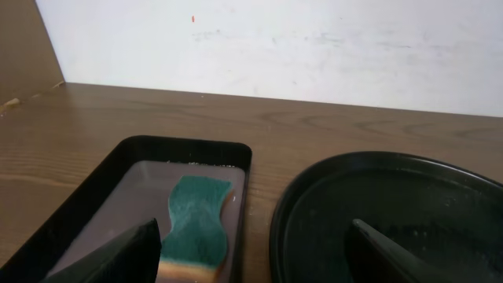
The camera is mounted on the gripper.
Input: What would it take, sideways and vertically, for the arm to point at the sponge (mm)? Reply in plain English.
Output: Move 55 millimeters left and 120 millimeters down to align with the sponge.
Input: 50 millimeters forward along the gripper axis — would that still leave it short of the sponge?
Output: Yes
